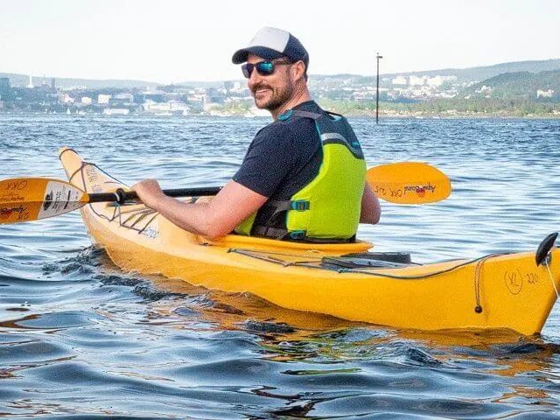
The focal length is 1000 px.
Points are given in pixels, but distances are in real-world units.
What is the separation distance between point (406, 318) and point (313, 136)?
1063 millimetres

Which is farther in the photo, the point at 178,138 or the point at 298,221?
the point at 178,138

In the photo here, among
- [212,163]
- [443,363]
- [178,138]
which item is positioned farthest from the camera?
[178,138]

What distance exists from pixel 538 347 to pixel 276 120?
5.88ft

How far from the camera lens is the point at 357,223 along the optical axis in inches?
218

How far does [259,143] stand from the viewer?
200 inches

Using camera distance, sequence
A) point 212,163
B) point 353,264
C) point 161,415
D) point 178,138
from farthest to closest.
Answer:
point 178,138
point 212,163
point 353,264
point 161,415

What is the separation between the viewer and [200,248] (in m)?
5.79

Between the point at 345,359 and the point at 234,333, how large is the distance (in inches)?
27.6

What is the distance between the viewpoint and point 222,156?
2298 cm

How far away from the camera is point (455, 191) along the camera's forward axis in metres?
13.9

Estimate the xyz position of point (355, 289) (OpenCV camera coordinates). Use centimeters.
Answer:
(37, 39, 486)

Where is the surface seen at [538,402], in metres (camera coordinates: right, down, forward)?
(0.96, 0.71, 3.69)

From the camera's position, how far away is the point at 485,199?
12.7m

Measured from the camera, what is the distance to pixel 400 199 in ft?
23.2

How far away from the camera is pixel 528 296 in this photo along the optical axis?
4389 millimetres

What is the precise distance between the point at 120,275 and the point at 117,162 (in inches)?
537

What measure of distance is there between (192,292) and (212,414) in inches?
87.7

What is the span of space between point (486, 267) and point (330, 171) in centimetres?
107

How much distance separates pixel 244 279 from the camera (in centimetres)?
537

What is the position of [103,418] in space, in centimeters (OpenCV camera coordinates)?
(-61, 72, 347)

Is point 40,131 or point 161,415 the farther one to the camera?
point 40,131

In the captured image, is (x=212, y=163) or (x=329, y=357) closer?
(x=329, y=357)
